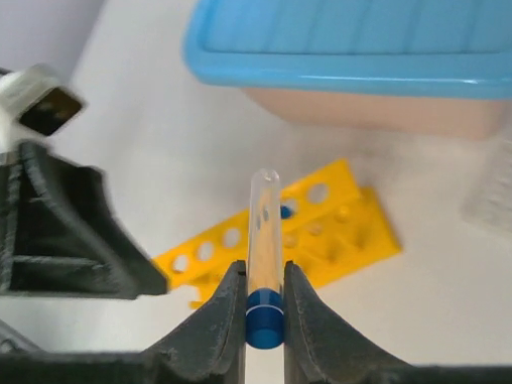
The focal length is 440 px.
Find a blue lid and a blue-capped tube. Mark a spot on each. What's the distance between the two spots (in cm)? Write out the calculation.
Blue lid: pixel (465, 38), depth ≈ 30.1 cm
Blue-capped tube: pixel (263, 318), depth ≈ 12.5 cm
Difference across the image ≈ 20.7 cm
Depth difference = 30.1 − 12.5 = 17.6 cm
Total distance = √(difference across the image² + depth difference²) = √(20.7² + 17.6²) = 27.2 cm
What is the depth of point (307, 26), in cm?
36.7
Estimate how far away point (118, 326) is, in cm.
57.4
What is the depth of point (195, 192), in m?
0.573
